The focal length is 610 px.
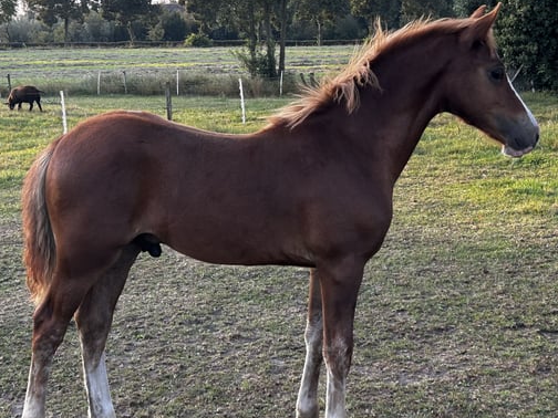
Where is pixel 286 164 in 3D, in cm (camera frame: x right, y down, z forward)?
(3, -23, 316)

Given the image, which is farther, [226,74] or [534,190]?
[226,74]

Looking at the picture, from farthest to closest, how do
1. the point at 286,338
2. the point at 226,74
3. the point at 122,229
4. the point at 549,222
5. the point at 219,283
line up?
the point at 226,74
the point at 549,222
the point at 219,283
the point at 286,338
the point at 122,229

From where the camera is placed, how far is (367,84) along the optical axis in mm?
3252

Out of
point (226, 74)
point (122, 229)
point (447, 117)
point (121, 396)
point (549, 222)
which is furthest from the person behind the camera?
point (226, 74)

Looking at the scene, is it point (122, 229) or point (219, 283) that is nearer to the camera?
point (122, 229)

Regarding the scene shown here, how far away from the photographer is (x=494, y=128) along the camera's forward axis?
3197 millimetres

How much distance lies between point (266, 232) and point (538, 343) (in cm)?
259

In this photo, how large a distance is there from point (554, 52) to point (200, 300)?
13971 mm

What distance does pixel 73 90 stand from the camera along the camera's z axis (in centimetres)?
2090

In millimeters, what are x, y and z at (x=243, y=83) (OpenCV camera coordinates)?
(-1254, -4316, 21182)

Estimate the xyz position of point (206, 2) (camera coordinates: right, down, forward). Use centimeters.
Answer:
(-298, -843, 2520)

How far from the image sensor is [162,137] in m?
3.20

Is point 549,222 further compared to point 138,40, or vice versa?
point 138,40

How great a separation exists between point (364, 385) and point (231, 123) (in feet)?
31.1

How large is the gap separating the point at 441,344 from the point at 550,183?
17.2 feet

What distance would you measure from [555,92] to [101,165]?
15664mm

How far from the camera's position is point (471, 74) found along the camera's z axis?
3.15 meters

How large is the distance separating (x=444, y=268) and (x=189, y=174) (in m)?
3.73

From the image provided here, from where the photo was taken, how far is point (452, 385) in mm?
4018

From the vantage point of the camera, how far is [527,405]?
12.4 feet

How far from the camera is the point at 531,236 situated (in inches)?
275

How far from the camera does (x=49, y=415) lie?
3650 mm
